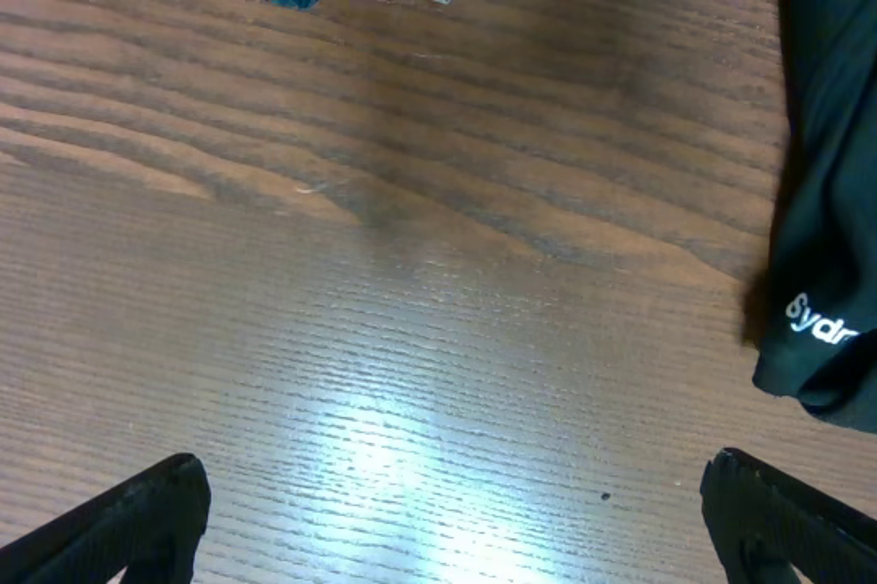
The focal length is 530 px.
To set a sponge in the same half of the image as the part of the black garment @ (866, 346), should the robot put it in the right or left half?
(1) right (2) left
(1)
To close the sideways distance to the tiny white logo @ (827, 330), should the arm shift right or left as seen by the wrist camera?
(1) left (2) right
(2)
